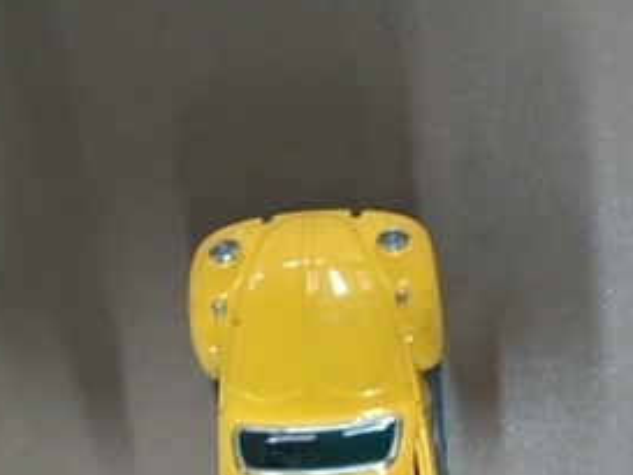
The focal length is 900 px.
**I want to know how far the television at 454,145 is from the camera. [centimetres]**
The camera can't see the television from here.

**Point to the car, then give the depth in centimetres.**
325,455, 15.1 cm

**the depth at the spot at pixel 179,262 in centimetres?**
Around 18.3 cm

